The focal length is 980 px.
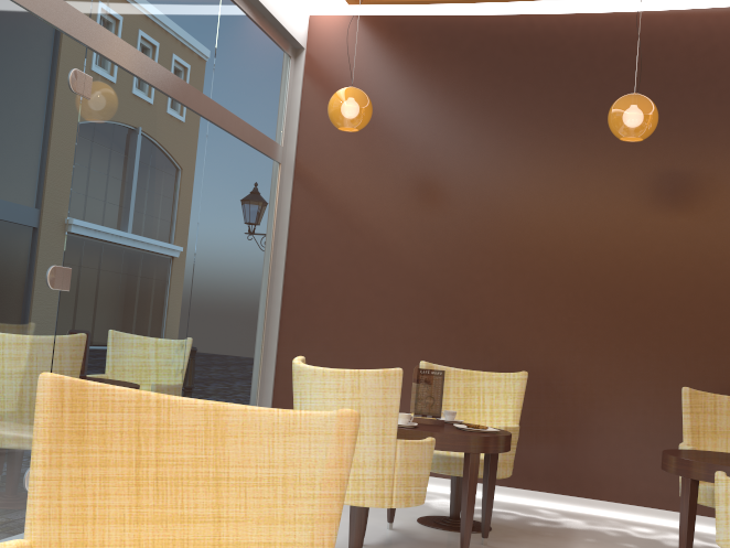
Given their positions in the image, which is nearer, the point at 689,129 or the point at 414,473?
the point at 414,473

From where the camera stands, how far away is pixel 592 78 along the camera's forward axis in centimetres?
759

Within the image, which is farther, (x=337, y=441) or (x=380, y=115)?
(x=380, y=115)

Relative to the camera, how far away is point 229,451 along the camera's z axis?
209cm

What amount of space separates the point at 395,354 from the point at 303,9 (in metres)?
2.95

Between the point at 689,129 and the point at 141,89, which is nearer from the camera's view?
the point at 141,89

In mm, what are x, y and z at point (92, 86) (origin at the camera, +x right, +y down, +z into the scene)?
(-1423, -977, 5045)

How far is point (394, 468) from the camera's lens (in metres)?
4.67

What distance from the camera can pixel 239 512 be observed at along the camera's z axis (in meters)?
2.05

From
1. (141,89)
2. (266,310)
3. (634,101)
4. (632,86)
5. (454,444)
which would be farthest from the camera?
(266,310)

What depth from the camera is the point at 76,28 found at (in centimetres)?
484

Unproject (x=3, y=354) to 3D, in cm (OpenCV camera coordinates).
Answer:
(-167, 37, 446)

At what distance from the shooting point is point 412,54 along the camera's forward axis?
800cm

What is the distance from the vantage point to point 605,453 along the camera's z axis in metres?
7.32

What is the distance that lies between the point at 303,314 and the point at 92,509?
5.98 m

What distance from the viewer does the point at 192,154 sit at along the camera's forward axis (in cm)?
634

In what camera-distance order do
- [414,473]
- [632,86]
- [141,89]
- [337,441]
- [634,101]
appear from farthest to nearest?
[632,86], [634,101], [141,89], [414,473], [337,441]

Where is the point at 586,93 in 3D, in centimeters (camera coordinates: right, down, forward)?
(170, -140, 760)

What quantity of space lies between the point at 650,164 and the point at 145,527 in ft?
19.9

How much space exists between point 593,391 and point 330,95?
10.5 feet

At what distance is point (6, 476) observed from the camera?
4548 millimetres

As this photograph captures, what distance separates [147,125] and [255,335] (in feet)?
8.31

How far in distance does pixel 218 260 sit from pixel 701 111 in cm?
370
